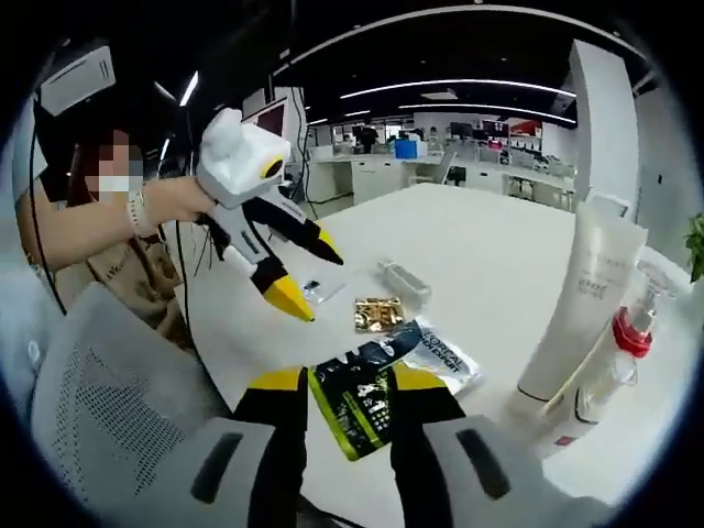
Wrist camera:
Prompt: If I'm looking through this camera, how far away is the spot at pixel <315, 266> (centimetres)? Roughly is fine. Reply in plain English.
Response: The spot at pixel <315, 266> appears at a camera distance of 43 cm.

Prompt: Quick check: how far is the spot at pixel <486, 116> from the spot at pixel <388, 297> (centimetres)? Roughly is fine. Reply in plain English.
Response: From the spot at pixel <486, 116> to the spot at pixel <388, 297> it is 553 cm.

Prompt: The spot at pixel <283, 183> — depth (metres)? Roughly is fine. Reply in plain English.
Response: The spot at pixel <283, 183> is at a depth of 0.54 m.

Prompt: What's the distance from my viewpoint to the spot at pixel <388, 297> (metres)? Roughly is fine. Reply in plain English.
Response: The depth of the spot at pixel <388, 297> is 0.33 m.

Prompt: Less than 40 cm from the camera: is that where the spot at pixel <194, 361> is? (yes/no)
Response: Yes

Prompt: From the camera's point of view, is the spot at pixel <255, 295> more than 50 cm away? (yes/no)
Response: No

